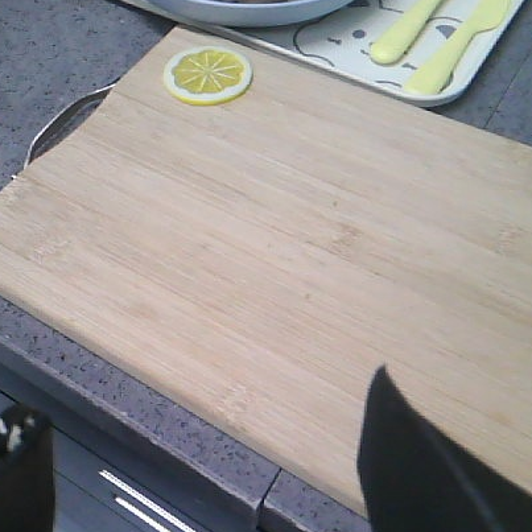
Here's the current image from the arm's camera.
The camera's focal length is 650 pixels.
Do I correct left or right to get aligned with the tray near (332,44)? Answer in a sentence. Answer: Horizontally, the tray near (332,44) is offset from the gripper to the right.
Along the direction of approach, how far does the tray near (332,44) lie ahead of the tips? Answer in a sentence. Answer: Ignoring sideways offset, the tray near (332,44) is ahead of the fingertips along the gripper's axis by 39.7 cm.
